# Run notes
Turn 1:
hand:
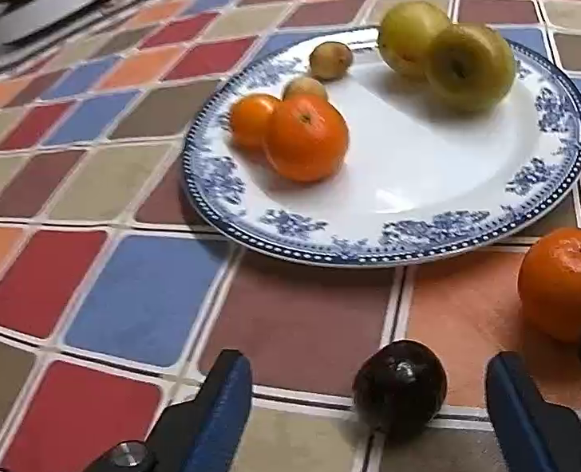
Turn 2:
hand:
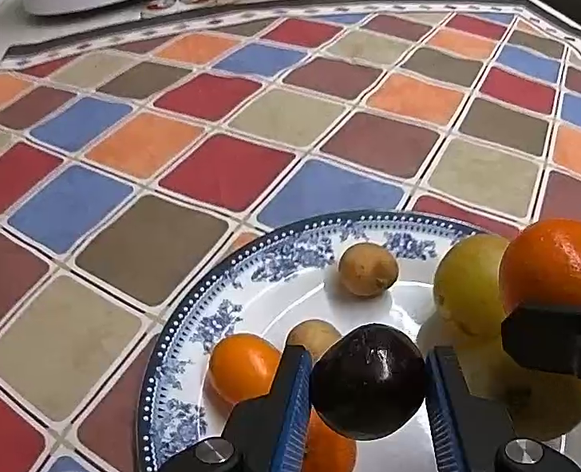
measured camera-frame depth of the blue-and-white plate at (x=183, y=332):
21.2 cm.
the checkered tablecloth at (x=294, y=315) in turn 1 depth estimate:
18.7 cm.
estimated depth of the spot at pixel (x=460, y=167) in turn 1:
21.9 cm.
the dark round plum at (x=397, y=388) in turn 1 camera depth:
13.3 cm.
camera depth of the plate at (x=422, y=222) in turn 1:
19.2 cm.
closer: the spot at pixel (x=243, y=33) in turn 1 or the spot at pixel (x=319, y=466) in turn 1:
The spot at pixel (x=319, y=466) in turn 1.
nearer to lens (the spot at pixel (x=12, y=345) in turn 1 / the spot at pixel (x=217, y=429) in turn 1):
The spot at pixel (x=217, y=429) in turn 1.
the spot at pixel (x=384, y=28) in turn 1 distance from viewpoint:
26.4 cm.
